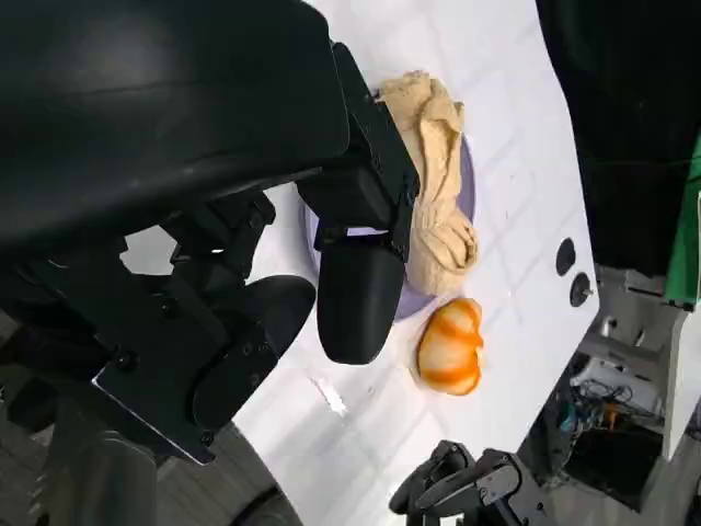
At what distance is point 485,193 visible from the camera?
487 mm

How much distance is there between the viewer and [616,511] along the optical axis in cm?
272.8

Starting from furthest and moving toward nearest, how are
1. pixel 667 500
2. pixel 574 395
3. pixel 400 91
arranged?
pixel 667 500
pixel 574 395
pixel 400 91

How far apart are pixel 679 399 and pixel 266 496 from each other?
1.086 meters

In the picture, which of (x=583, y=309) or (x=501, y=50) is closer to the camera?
(x=501, y=50)

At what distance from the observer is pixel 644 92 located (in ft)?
2.418

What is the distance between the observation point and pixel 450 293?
0.480 meters

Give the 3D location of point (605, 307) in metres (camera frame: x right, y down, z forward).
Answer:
(1.314, 0.226, 2.264)

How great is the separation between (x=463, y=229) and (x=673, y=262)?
74.0 centimetres

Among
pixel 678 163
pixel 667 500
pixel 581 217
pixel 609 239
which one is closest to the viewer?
pixel 581 217

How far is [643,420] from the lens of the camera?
2173 millimetres

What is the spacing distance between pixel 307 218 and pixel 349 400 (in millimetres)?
180

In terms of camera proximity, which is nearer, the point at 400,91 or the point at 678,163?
the point at 400,91

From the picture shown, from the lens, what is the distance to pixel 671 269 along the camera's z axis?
2.877 feet

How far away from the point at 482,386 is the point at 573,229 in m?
0.286

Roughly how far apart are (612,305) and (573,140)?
2079 mm

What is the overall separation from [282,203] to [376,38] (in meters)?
0.159

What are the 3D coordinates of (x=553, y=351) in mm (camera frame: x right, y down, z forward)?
(314, 138, 684)

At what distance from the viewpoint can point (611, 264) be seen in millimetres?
1007

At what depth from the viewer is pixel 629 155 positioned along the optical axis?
824mm

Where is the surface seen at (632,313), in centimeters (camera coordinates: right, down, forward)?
(165.5, 29.6, 256.3)

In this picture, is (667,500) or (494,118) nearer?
(494,118)

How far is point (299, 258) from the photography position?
33.7cm
